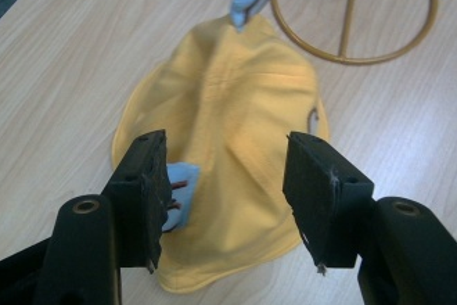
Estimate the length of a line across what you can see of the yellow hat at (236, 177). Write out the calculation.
Actual span ≈ 18.2 cm
Edge pixels: (181, 40), (270, 260)
Apparent span = √((270 − 181)² + (260 − 40)²) = 237 px
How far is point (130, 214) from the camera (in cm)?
7.7
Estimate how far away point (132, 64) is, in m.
0.30
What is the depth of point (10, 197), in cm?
27.8
